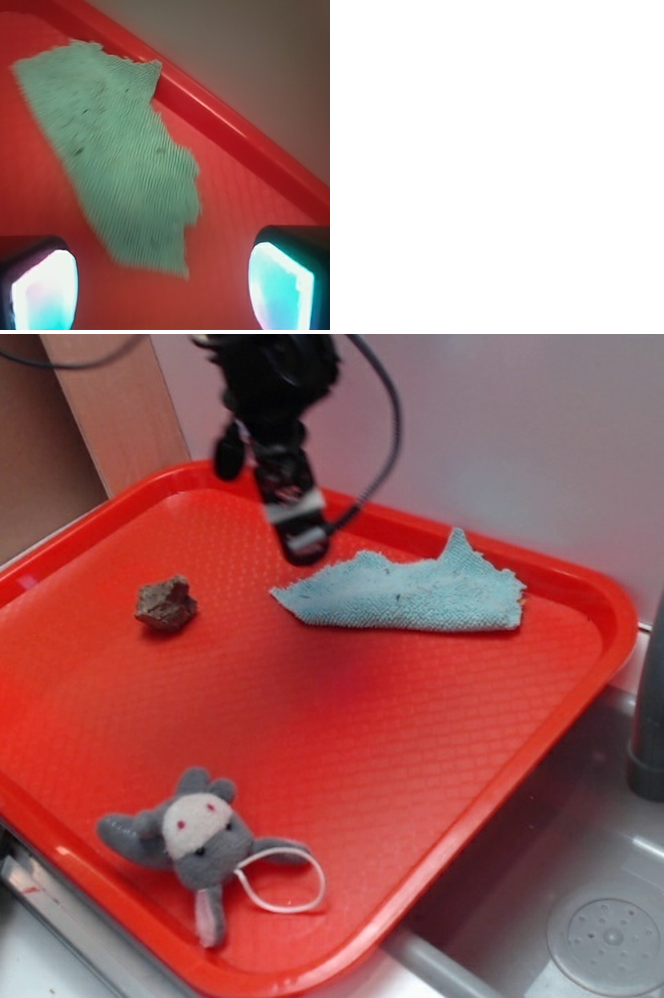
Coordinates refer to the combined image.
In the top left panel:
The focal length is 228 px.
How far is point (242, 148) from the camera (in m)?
0.155
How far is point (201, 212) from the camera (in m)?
0.148
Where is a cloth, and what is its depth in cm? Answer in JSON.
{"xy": [117, 165], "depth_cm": 13.7}
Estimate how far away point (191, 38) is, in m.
0.163
